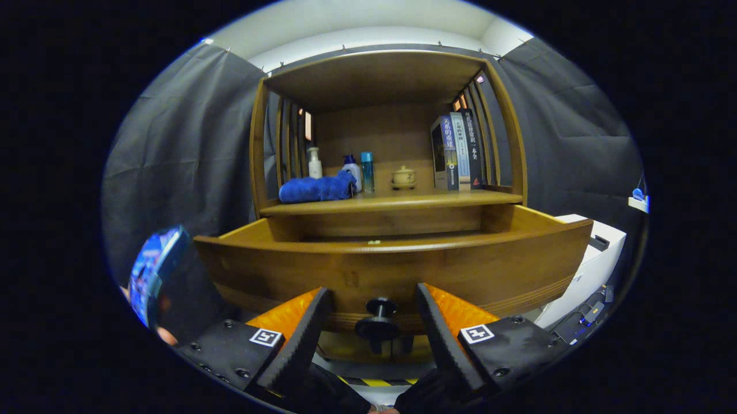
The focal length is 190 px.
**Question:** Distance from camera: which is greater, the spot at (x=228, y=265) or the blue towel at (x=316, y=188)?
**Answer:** The blue towel at (x=316, y=188)

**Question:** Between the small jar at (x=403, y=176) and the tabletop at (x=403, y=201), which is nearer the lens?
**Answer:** The tabletop

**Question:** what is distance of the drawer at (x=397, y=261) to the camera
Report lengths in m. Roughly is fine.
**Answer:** 0.14 meters

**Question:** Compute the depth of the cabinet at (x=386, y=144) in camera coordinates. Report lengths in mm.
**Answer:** 656 millimeters

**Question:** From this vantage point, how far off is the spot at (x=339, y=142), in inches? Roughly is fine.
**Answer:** 26 inches

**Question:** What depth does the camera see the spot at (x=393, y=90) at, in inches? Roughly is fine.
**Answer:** 19 inches

